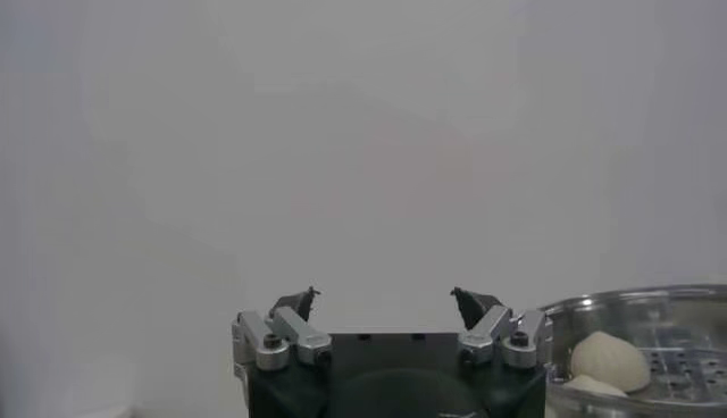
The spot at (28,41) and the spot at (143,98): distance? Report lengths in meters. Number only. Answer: 0.222
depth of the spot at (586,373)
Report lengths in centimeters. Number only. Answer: 40.0
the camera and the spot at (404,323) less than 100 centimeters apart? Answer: Yes.
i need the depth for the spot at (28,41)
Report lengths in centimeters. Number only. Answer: 65.4
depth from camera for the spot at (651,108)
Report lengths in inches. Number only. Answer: 25.4
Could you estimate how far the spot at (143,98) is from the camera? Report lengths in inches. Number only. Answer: 25.9
